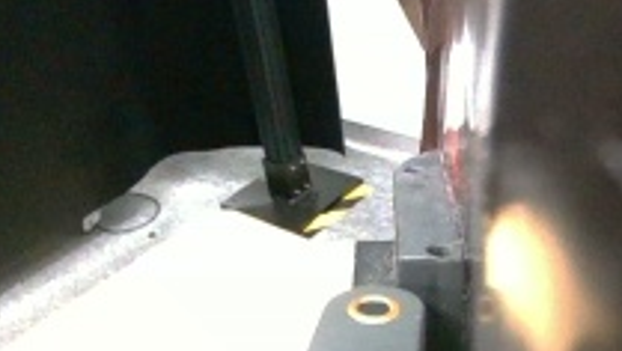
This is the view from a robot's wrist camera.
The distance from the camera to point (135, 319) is 63.1cm.
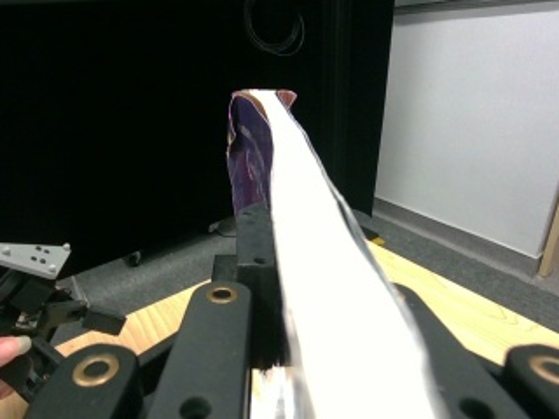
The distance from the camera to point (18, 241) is 116.1cm.
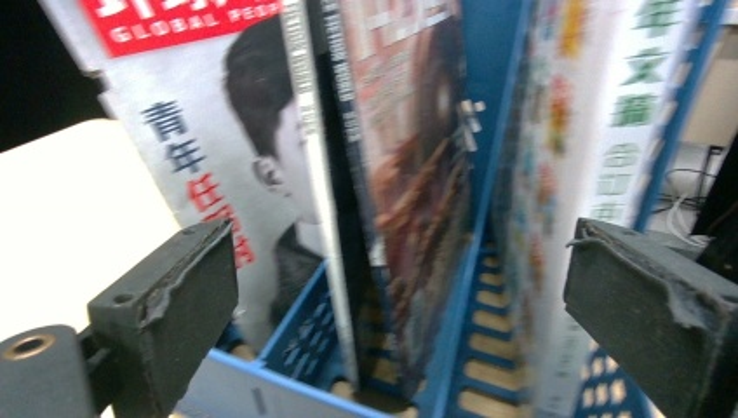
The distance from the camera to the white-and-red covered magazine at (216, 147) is 20.2cm.
